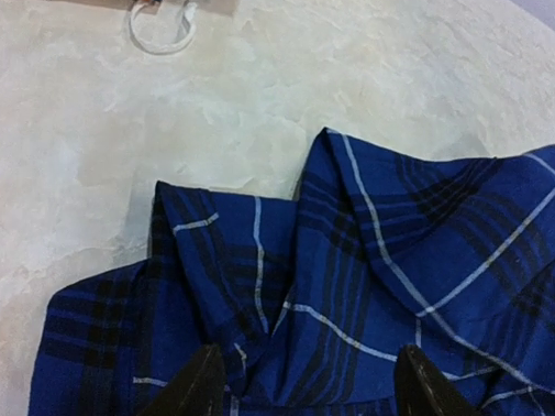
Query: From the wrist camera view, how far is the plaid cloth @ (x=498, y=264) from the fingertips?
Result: approximately 13 cm
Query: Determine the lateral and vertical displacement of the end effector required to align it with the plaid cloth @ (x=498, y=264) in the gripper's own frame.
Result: 10 cm to the right, 3 cm down
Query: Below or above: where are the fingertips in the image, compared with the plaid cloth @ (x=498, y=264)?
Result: below
